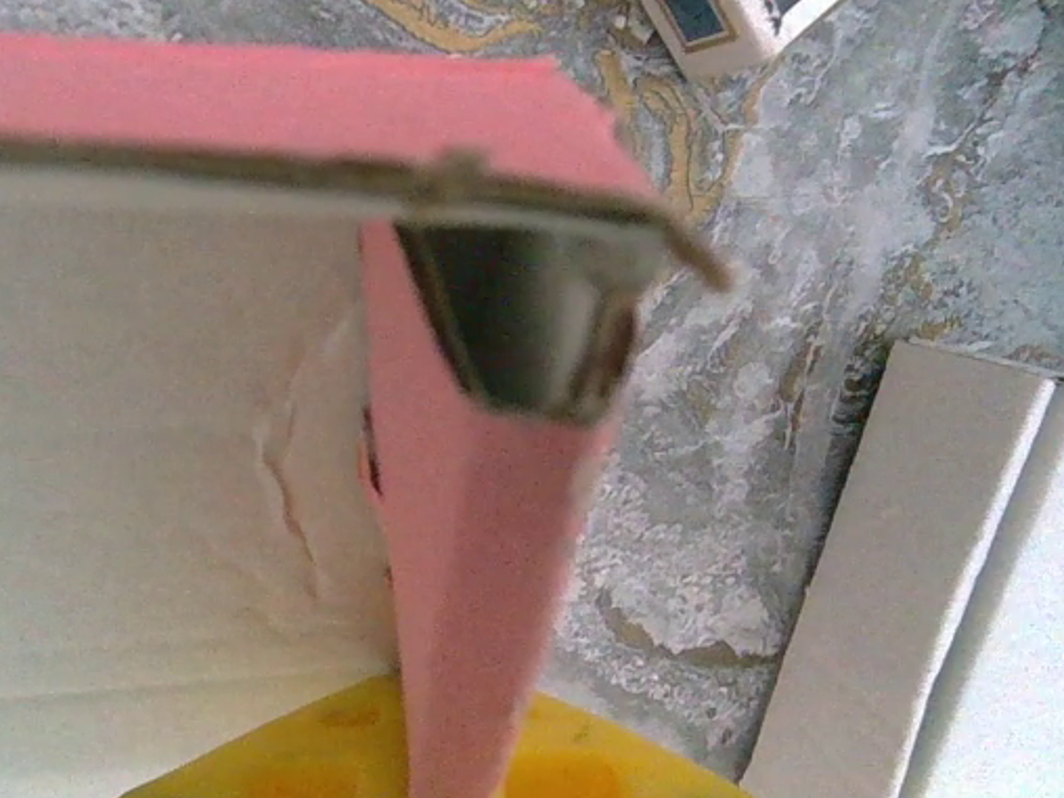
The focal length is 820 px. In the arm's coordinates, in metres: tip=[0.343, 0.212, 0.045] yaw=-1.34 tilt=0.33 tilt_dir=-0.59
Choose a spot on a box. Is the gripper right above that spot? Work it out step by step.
Box: at (916, 767)
Where the gripper would land: (386, 620)
Offset right in the picture ≈ 0.076 m
Offset up in the picture ≈ -0.024 m
Picture right, in the arm's axes = (cos(yaw), sin(yaw)) = (cos(-1.34), sin(-1.34)) = (0.229, -0.973)
Picture up, in the arm's axes = (-sin(yaw), cos(yaw)) = (0.973, 0.229)
Move = offset right × picture right + offset up × picture up = 0.076 × (0.229, -0.973) + (-0.024) × (0.973, 0.229) = (-0.006, -0.079) m
New position = tip + move = (0.343, 0.212) + (-0.006, -0.079) = (0.337, 0.133) m
Distance to move = √((-0.006)² + (-0.079)²) = 0.079 m
Lined up (within 0.02 m)? 0.079 ≥ 0.02, so no
